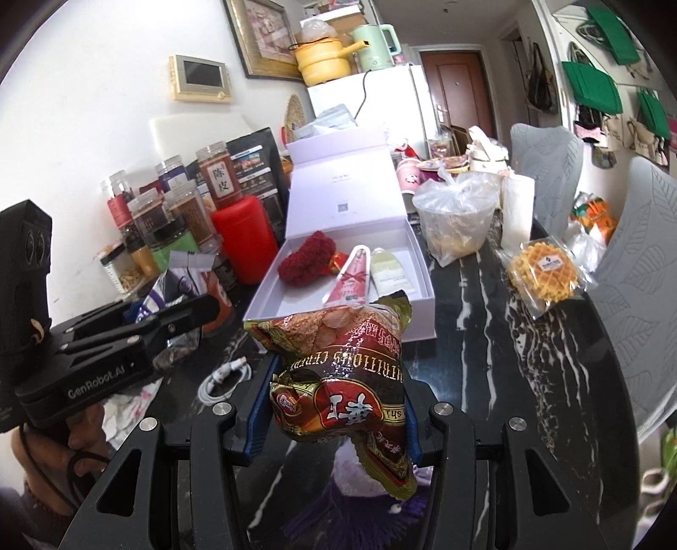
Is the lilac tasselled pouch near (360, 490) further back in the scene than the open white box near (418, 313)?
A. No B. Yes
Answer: A
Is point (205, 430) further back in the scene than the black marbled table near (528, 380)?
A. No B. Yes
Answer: A
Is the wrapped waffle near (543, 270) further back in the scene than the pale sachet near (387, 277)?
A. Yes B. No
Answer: B
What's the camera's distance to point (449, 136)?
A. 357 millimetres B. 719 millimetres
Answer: B
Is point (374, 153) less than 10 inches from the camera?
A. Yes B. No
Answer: B
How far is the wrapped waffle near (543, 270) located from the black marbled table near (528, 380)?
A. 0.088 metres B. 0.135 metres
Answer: B
